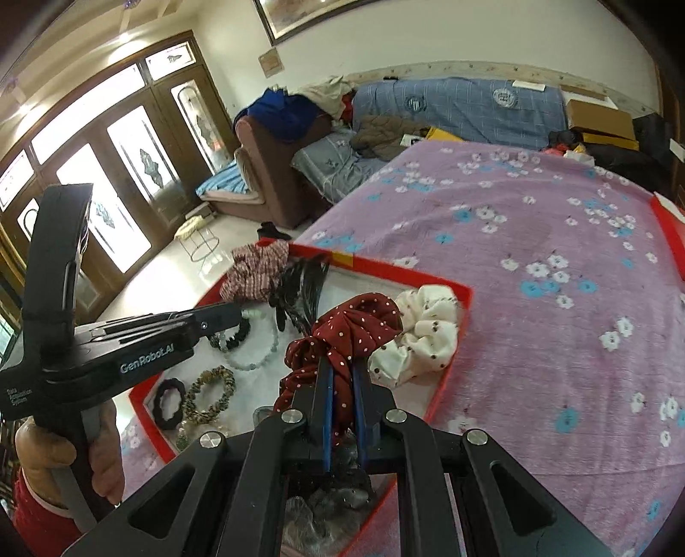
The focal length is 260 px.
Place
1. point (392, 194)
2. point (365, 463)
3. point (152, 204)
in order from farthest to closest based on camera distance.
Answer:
1. point (152, 204)
2. point (392, 194)
3. point (365, 463)

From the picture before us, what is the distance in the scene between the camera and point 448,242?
0.288 metres

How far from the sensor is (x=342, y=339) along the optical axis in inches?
4.74

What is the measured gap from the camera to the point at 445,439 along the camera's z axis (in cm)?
7.2

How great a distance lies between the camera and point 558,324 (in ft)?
0.585

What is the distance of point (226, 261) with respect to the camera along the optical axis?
2.002 metres

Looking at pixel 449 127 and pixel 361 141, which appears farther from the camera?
pixel 361 141

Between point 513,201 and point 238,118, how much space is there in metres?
1.715

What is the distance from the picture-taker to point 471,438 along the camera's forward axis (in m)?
0.065

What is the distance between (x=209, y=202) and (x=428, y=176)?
9.442 feet

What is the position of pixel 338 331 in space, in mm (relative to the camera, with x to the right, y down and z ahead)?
(0, 17, 123)

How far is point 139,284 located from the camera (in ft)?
7.863

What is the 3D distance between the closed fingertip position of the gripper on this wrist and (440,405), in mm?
100

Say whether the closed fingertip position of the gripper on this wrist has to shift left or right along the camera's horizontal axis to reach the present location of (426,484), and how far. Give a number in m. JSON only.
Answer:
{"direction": "right", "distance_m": 0.020}

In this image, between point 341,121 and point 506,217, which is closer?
point 506,217

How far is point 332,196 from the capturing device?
146.1 centimetres

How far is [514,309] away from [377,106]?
1780 millimetres

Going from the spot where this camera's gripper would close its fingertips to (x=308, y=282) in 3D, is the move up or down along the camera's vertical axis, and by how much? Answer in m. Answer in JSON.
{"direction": "up", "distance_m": 0.049}

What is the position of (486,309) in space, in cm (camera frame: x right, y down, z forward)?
(13.8, 1.2, 21.6)

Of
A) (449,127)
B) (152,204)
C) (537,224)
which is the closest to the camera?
(537,224)

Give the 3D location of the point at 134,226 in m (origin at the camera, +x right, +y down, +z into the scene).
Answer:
(-2.462, -0.837, 2.407)

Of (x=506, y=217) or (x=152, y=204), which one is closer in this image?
(x=506, y=217)

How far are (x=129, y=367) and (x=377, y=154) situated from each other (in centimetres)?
163.8

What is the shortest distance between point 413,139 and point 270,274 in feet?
4.715

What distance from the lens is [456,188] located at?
14.15 inches

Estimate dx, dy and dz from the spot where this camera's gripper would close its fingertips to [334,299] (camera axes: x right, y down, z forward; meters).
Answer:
(-0.005, -0.033, 0.135)

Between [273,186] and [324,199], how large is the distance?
359 millimetres
